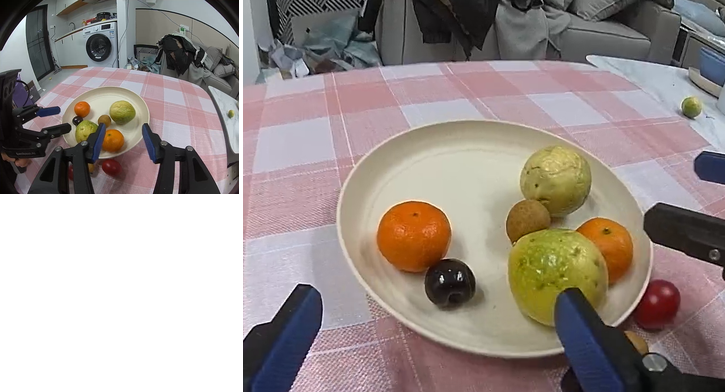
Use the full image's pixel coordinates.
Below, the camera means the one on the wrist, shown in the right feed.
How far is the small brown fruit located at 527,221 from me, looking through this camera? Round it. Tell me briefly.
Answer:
The distance between the lens and the small brown fruit located at 527,221 is 20 centimetres.
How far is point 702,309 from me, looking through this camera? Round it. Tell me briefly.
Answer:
The distance between the lens and point 702,309 is 20 centimetres.
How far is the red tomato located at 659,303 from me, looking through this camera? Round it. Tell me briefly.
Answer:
The distance between the lens and the red tomato located at 659,303 is 17 centimetres.
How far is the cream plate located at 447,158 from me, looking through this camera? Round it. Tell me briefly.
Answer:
The distance between the lens and the cream plate located at 447,158 is 27 centimetres.
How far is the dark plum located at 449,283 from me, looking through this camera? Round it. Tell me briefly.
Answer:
The distance between the lens and the dark plum located at 449,283 is 16 centimetres.
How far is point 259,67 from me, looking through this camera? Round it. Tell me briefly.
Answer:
The distance between the lens and point 259,67 is 102 centimetres.
